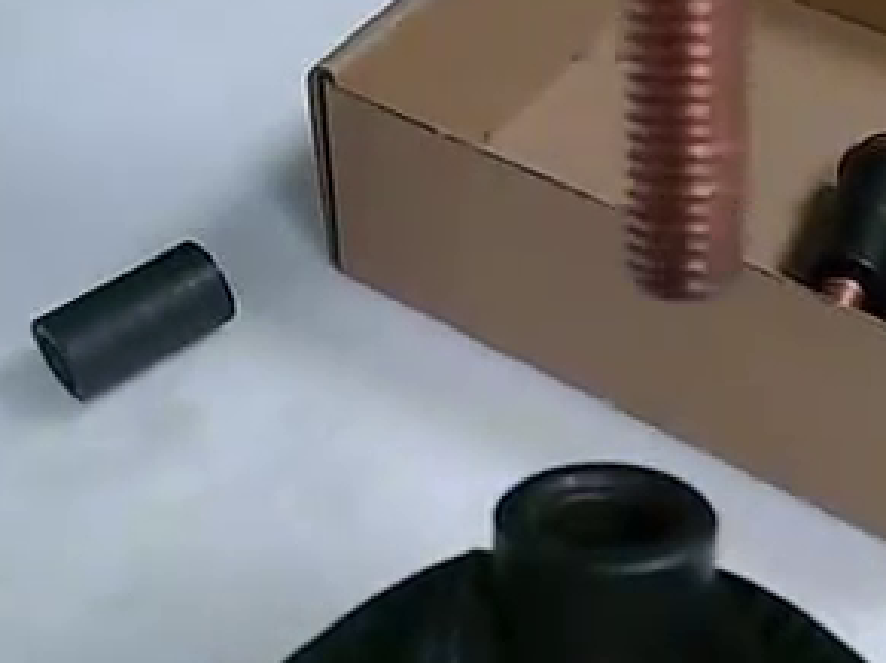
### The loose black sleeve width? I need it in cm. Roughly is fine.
2

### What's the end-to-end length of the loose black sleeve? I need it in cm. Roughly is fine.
4

